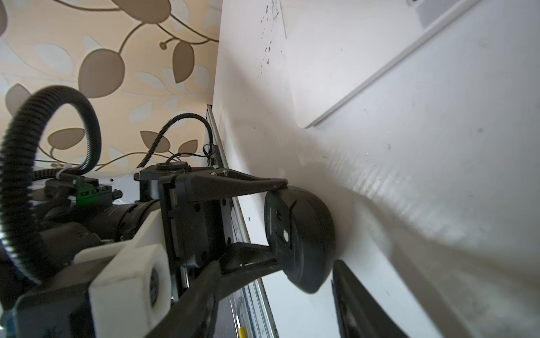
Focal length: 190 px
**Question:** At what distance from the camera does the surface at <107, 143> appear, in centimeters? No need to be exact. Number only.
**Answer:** 65

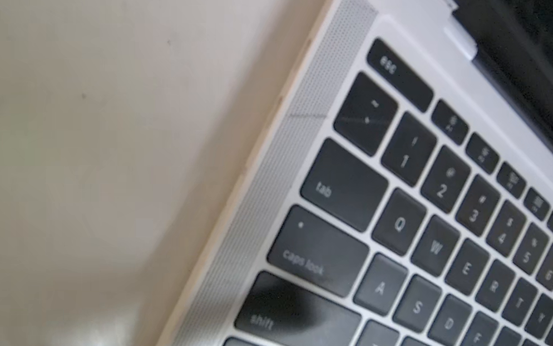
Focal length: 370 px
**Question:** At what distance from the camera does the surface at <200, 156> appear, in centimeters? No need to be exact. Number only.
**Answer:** 9

